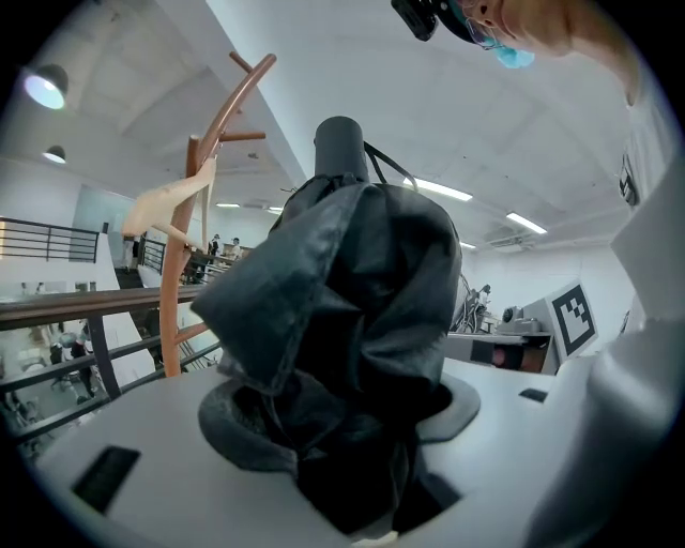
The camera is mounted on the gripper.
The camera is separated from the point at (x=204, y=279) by 3.193 m.
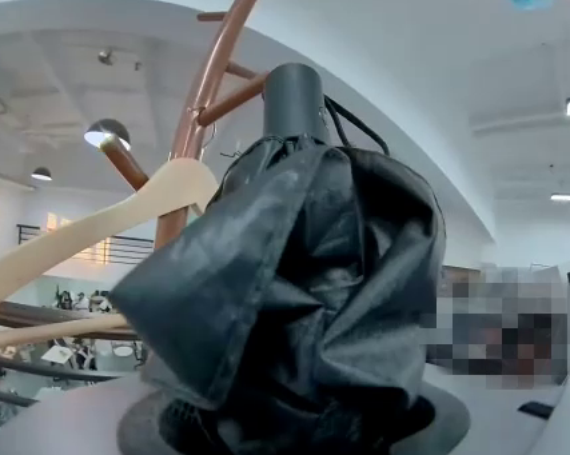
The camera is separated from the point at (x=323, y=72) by 0.932 m.
